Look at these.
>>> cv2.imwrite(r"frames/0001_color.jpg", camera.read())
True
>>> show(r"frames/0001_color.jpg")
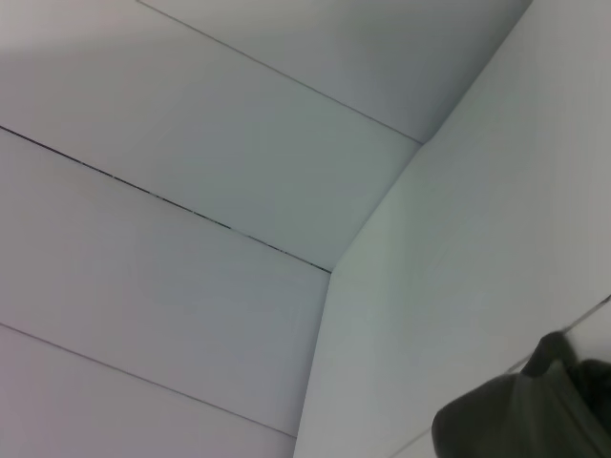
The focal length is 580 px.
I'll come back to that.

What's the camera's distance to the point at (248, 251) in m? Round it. 1.26
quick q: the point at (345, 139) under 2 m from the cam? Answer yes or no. Yes
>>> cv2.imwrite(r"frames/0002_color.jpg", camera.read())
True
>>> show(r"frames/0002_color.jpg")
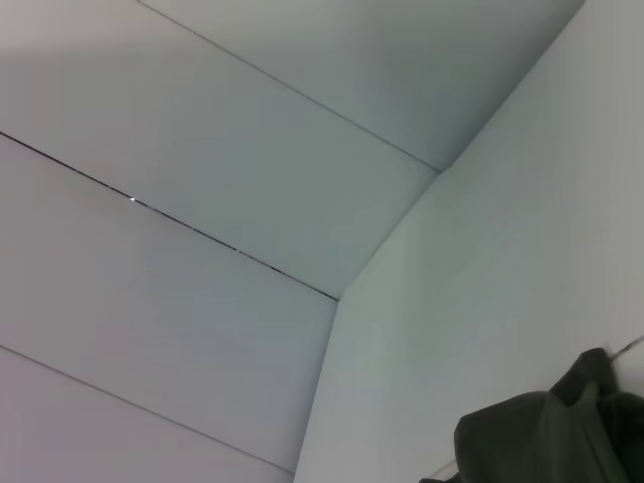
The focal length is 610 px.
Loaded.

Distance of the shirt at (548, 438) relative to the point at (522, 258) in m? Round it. 0.27
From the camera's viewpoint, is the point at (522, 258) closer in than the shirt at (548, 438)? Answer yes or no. No
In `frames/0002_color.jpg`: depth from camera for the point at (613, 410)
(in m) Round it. 0.39
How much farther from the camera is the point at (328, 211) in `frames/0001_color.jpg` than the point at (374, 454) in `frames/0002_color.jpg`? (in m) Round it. 0.45
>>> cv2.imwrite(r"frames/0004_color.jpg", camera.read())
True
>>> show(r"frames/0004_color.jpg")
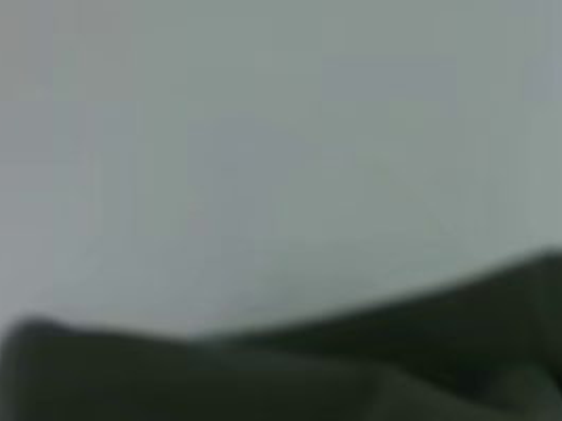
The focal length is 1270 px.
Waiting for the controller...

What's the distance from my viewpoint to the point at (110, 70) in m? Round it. 0.47
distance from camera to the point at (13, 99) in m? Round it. 0.48
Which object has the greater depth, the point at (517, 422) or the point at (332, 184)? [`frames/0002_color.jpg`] point at (332, 184)
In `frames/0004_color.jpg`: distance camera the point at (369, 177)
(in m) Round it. 0.38
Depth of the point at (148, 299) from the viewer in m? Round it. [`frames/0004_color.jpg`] 0.38
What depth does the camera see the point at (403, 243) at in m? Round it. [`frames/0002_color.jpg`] 1.11
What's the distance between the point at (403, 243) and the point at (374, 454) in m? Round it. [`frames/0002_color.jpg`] 0.44
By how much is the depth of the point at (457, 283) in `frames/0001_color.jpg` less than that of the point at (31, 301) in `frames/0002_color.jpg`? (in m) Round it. 0.34
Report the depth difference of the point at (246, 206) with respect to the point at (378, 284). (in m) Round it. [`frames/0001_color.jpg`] 0.25
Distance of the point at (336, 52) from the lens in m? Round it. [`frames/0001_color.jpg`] 0.97
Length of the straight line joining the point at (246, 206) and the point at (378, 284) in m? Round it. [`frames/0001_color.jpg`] 0.38
